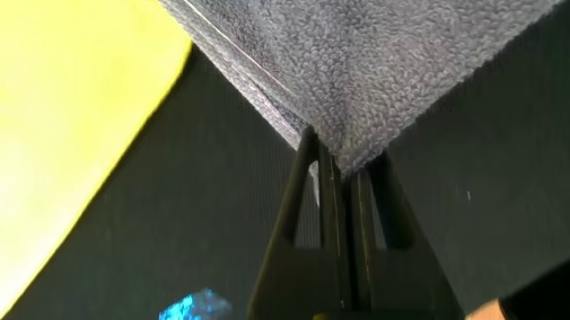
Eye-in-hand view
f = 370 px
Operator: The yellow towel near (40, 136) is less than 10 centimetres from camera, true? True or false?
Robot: false
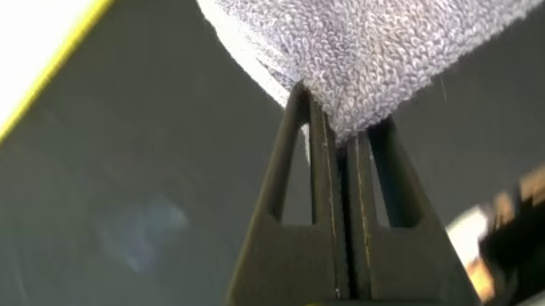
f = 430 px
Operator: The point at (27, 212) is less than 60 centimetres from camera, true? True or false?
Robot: true
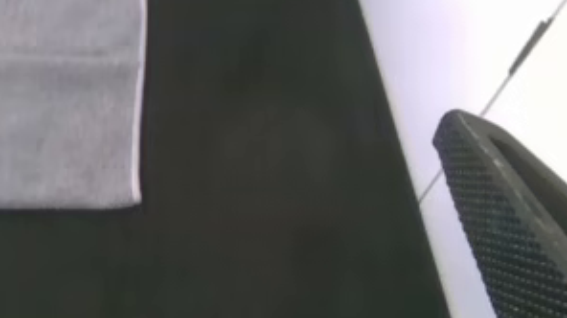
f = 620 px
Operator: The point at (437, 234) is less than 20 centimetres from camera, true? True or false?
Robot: false
